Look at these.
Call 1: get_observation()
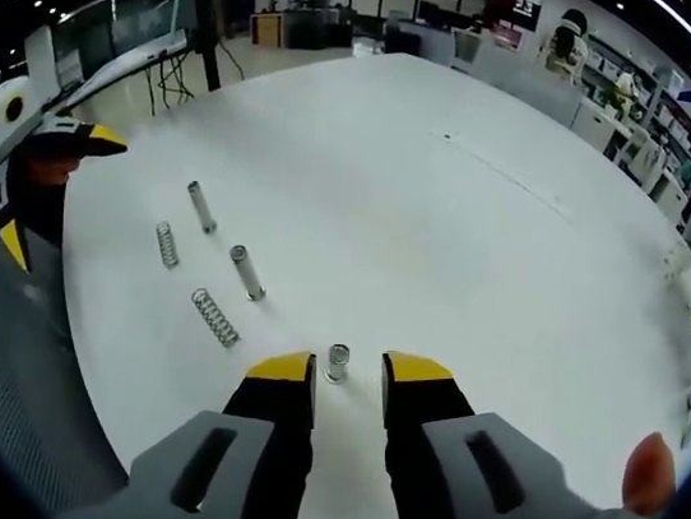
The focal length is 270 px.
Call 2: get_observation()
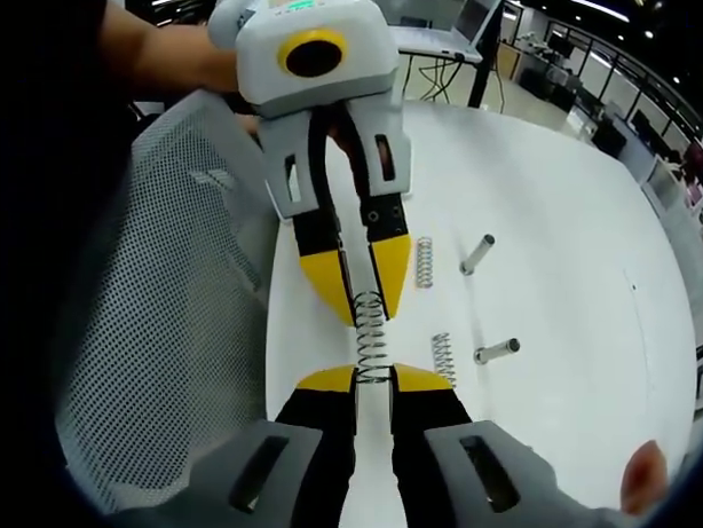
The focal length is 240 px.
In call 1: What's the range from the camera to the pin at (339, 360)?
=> The range from the camera to the pin at (339, 360) is 13.8cm.
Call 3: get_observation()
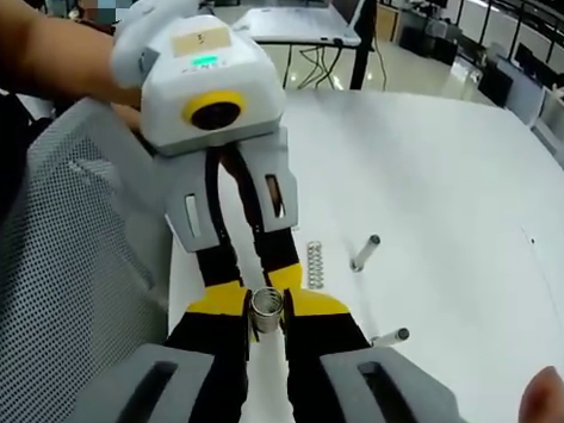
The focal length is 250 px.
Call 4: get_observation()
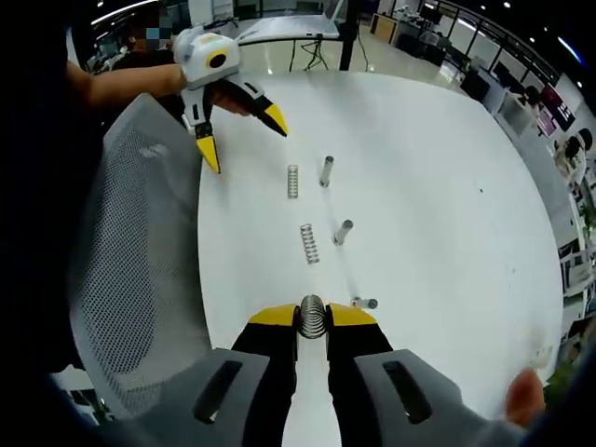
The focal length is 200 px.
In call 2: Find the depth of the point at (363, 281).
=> The estimated depth of the point at (363, 281) from the camera is 23.5cm.
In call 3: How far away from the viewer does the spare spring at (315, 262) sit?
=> The camera depth at the spare spring at (315, 262) is 27.3cm.
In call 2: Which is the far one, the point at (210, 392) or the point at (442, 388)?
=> Between the point at (210, 392) and the point at (442, 388), the more distant from the lens is the point at (210, 392).
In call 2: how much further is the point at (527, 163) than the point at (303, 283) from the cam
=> The depth of the point at (527, 163) exceeds that of the point at (303, 283) by 10.5cm.
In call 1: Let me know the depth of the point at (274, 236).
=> The camera is separated from the point at (274, 236) by 25.0cm.
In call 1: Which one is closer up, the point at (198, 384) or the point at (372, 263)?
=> Between the point at (198, 384) and the point at (372, 263), the lens is nearest to the point at (198, 384).
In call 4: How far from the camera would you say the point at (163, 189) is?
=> Judging by eye, the point at (163, 189) is 24.9cm from the camera.
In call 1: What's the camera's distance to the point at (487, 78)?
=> Relative to the camera, the point at (487, 78) sits at a depth of 78.3cm.
